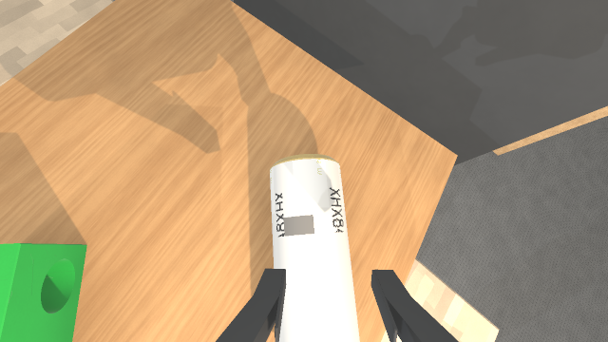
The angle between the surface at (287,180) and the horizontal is 41°.
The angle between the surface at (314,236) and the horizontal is 7°.
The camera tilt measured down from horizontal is 70°.
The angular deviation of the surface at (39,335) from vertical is 0°.
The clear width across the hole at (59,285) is 2.9 cm.
